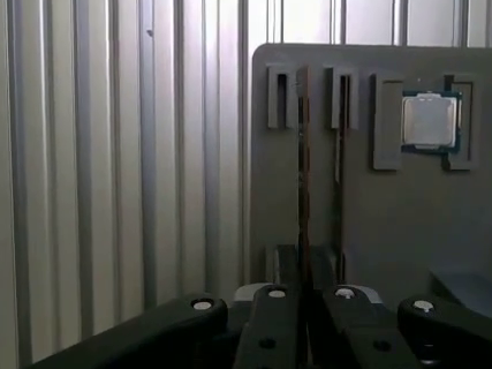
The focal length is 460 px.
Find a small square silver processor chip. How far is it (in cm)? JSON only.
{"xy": [430, 113], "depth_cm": 27.1}
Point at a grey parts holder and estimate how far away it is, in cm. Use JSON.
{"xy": [424, 215], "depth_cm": 28.4}
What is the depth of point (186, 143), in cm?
28.2
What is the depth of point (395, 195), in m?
0.283
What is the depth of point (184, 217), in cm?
28.4
